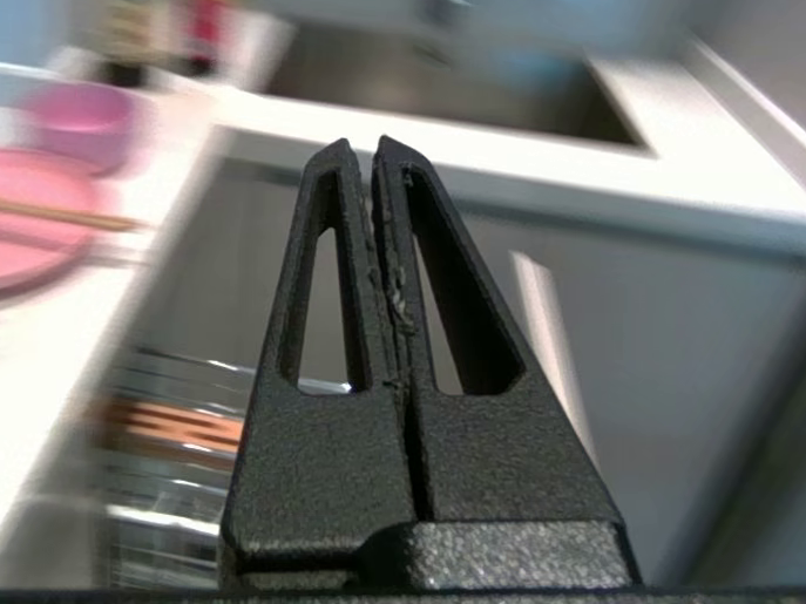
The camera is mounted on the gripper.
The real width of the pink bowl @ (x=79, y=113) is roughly 0.108 metres.
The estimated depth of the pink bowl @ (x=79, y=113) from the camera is 0.750 metres.
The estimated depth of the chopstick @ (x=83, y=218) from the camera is 0.627 metres.
